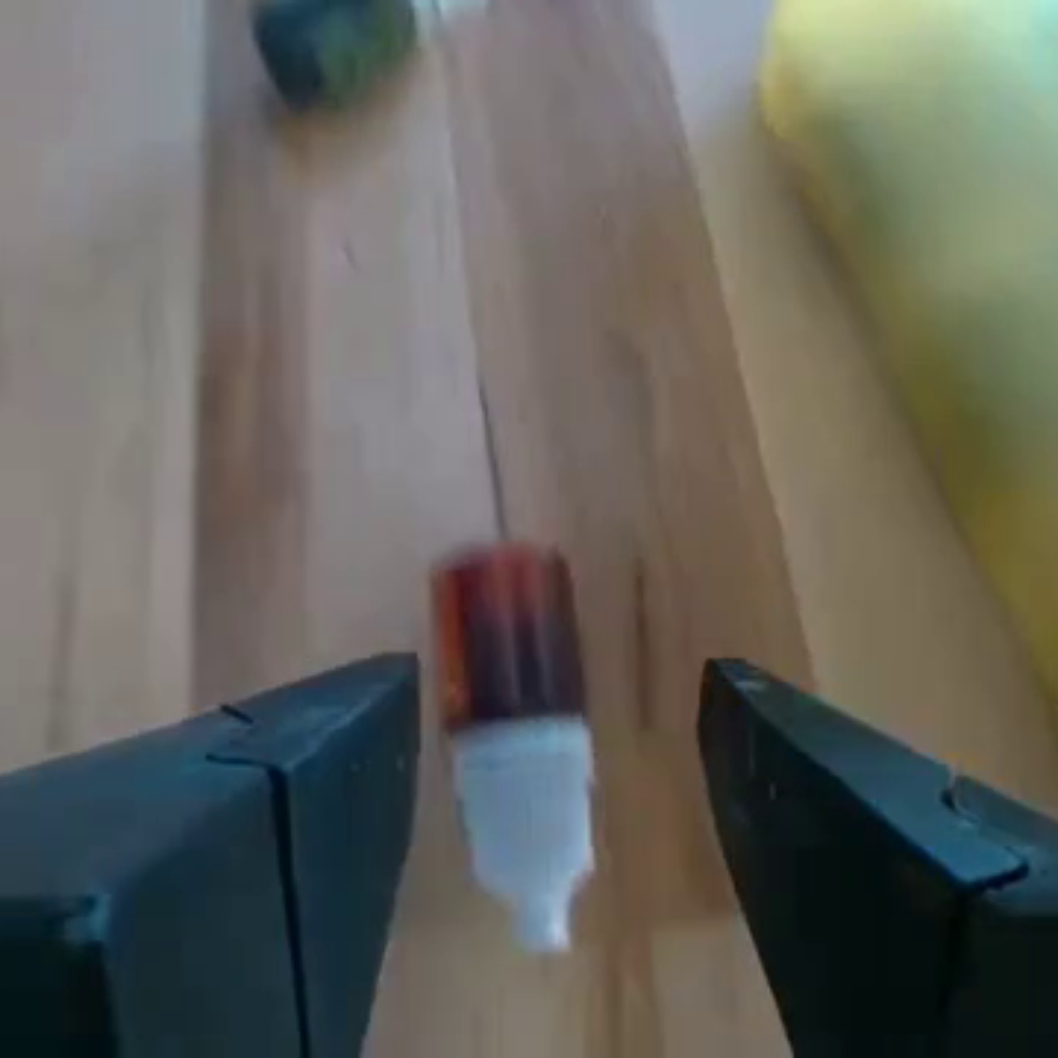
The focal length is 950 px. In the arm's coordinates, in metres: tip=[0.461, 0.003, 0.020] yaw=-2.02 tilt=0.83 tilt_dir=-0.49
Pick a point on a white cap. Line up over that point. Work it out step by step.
White cap: at (518, 759)
Going straight down, the gripper lands at: (567, 710)
Offset right in the picture ≈ -0.006 m
Offset up in the picture ≈ -0.006 m
Picture right, in the arm's axes = (cos(yaw), sin(yaw)) = (cos(-2.02), sin(-2.02)) = (-0.434, -0.901)
Picture up, in the arm's axes = (-sin(yaw), cos(yaw)) = (0.901, -0.434)
Move = offset right × picture right + offset up × picture up = -0.006 × (-0.434, -0.901) + (-0.006) × (0.901, -0.434) = (-0.003, 0.008) m
Goal = tip + move = (0.461, 0.003) + (-0.003, 0.008) = (0.458, 0.011) m
Length of the move = √((-0.003)² + 0.008²) = 0.009 m
Lined up before the move (within 0.02 m)? 0.009 < 0.02, so yes
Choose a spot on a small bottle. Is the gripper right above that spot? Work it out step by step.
Small bottle: at (501, 586)
Going straight down, the gripper lands at: (567, 710)
Offset right in the picture ≈ -0.008 m
Offset up in the picture ≈ 0.016 m
Picture right, in the arm's axes = (cos(yaw), sin(yaw)) = (cos(-2.02), sin(-2.02)) = (-0.434, -0.901)
Picture up, in the arm's axes = (-sin(yaw), cos(yaw)) = (0.901, -0.434)
Move = offset right × picture right + offset up × picture up = -0.008 × (-0.434, -0.901) + 0.016 × (0.901, -0.434) = (0.018, 0.000) m
Goal = tip + move = (0.461, 0.003) + (0.018, 0.000) = (0.479, 0.003) m
Length of the move = √(0.018² + 0.000²) = 0.018 m
Lined up (within 0.02 m)? 0.018 < 0.02, so yes
